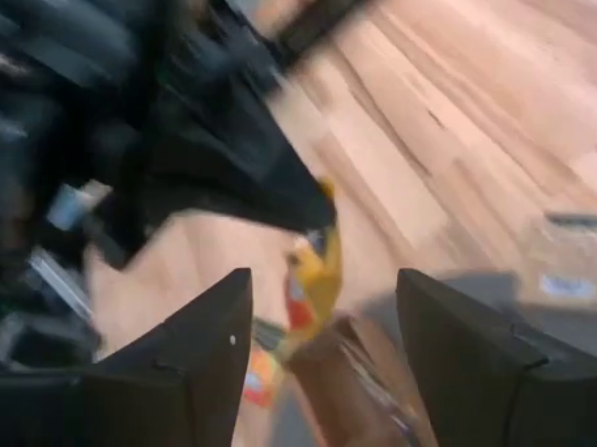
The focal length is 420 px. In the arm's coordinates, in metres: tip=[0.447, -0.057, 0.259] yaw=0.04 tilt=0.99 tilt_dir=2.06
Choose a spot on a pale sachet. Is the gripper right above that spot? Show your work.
Pale sachet: pixel (579, 259)
Where the gripper would land: (505, 386)
Gap right in the image ~ 0.068 m
Gap up in the image ~ 0.079 m
Image right, in the arm's axes = (cos(yaw), sin(yaw)) = (cos(0.04), sin(0.04)) = (0.999, 0.040)
Image up, in the arm's axes = (-sin(yaw), cos(yaw)) = (-0.040, 0.999)
Move = gap right * image right + gap up * image up = 0.068 * (0.999, 0.040) + 0.079 * (-0.040, 0.999) = (0.065, 0.082) m
Goal = tip + move = (0.447, -0.057) + (0.065, 0.082) = (0.512, 0.025) m
Distance to move = sqrt(0.065**2 + 0.082**2) = 0.105 m
Lined up (within 0.02 m)? 0.105 >= 0.02, so no
